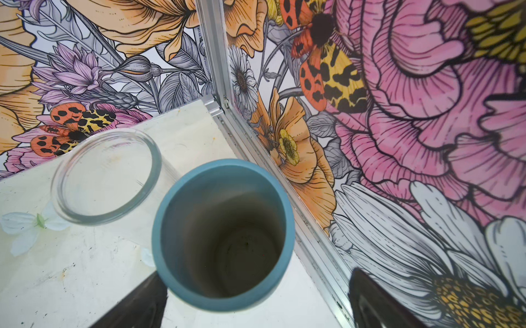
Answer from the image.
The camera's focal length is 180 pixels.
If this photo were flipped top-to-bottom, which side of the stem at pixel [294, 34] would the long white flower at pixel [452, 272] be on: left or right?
right
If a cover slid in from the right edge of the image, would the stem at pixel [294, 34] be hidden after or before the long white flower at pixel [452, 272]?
after
